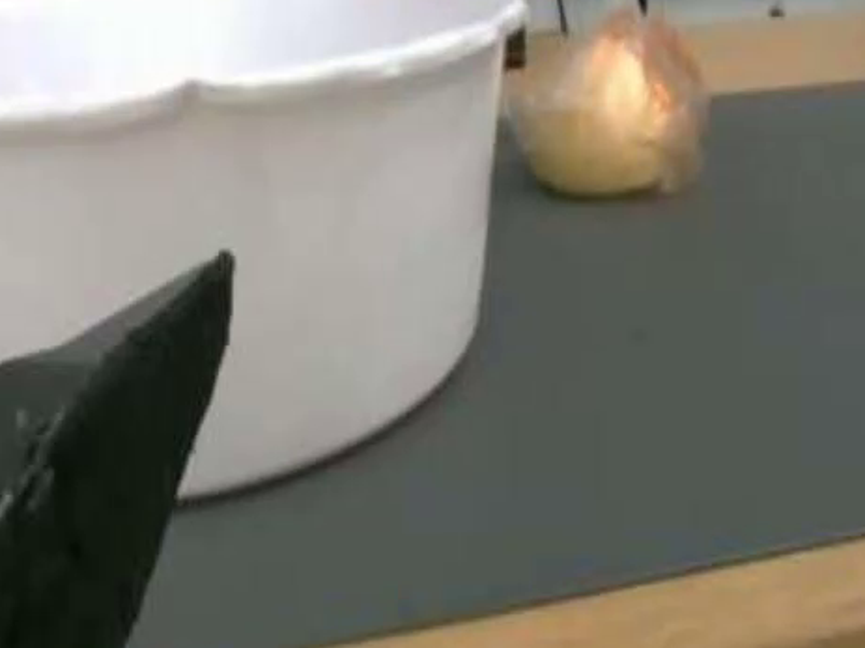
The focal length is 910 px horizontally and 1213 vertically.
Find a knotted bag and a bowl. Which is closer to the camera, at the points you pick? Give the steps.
Knotted bag: at (608, 118), depth: about 43.3 cm
Bowl: at (176, 191), depth: about 22.6 cm
Depths: 22.6 < 43.3
Answer: bowl
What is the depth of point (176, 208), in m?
0.23
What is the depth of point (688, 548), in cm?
24.9
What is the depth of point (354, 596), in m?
0.24
